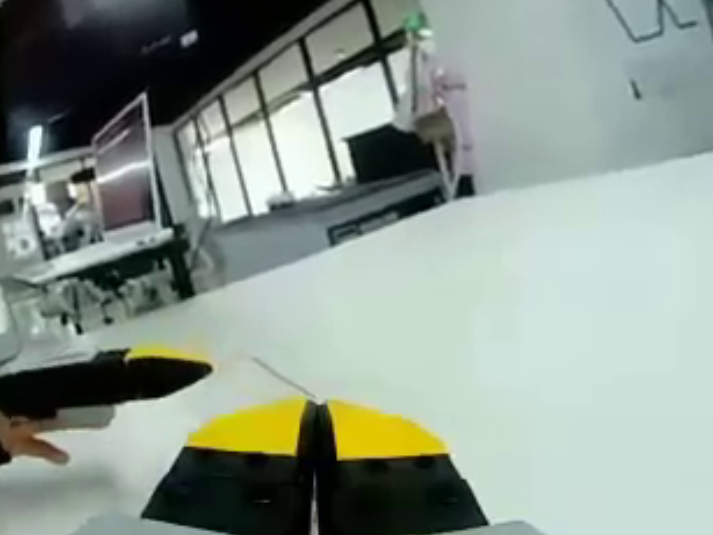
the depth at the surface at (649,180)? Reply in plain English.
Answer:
Somewhere near 0.810 meters.
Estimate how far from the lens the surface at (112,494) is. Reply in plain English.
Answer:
0.260 meters from the camera.
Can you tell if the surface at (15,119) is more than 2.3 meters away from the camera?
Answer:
no
